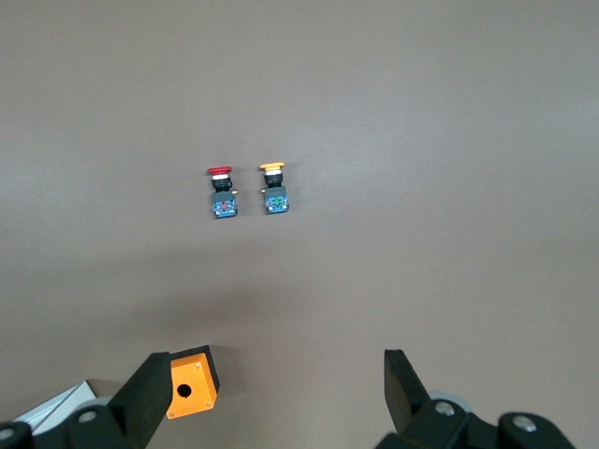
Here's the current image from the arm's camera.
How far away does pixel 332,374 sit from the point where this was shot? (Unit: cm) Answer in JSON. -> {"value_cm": 62.2}
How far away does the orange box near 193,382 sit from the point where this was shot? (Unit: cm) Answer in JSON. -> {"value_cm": 54.9}
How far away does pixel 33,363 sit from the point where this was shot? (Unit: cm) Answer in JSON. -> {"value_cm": 59.3}
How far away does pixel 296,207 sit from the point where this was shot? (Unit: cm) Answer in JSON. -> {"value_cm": 59.2}
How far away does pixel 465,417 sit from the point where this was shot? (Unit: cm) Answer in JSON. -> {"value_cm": 10.0}
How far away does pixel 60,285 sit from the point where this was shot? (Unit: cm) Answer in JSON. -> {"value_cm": 58.5}
